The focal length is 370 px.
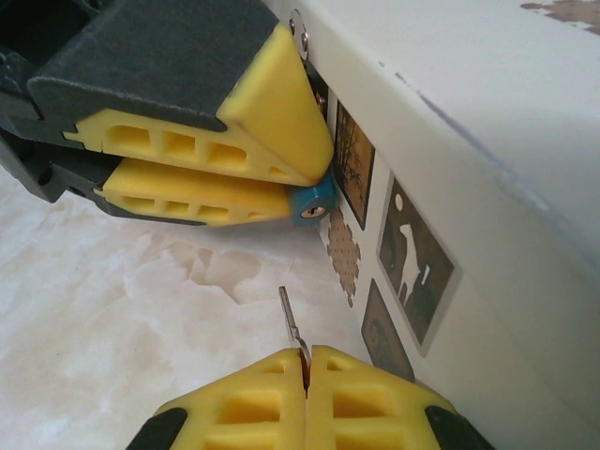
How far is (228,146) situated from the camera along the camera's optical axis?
0.10m

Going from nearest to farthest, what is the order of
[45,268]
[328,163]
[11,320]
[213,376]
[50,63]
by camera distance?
1. [50,63]
2. [328,163]
3. [213,376]
4. [11,320]
5. [45,268]

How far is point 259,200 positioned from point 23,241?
19.9 centimetres

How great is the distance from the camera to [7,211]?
26.3 centimetres

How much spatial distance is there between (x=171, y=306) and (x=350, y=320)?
0.09 m

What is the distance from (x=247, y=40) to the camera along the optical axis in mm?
87

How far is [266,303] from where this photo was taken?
0.17 metres

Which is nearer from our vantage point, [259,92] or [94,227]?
[259,92]

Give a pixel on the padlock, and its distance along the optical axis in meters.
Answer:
(313, 202), 0.113 meters

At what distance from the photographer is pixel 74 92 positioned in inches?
2.84

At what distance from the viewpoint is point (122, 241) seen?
8.57 inches

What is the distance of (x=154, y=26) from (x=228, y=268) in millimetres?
126

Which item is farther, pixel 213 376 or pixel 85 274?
pixel 85 274

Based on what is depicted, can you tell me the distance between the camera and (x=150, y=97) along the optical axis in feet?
0.24

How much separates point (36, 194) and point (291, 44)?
0.10 m

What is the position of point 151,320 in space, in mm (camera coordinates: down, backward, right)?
(43, -174, -71)

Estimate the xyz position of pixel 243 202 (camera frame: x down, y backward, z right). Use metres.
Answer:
(-0.009, -0.122, -0.019)

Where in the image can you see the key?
(292,323)

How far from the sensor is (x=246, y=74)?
0.08 m
